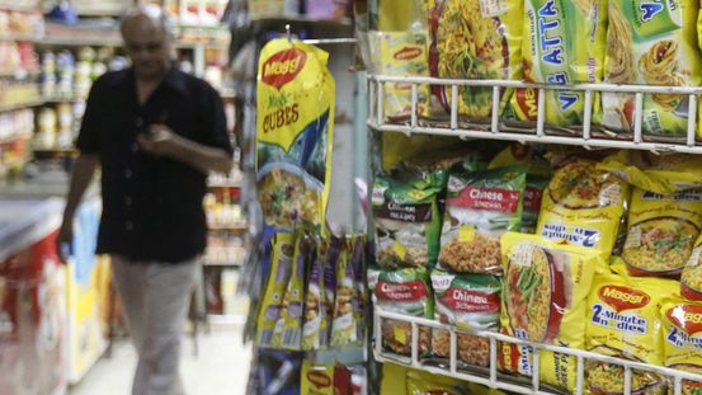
Estimate the camera's range to the grey trousers at pixel (154, 346). A rough figure will do. Around 16 feet.
Say which is nearer to the lens: pixel (132, 238) or pixel (531, 341). Pixel (531, 341).
How do pixel (537, 343) and the man in black shirt at pixel (150, 210) compare, which is closer to the camera? Pixel (537, 343).
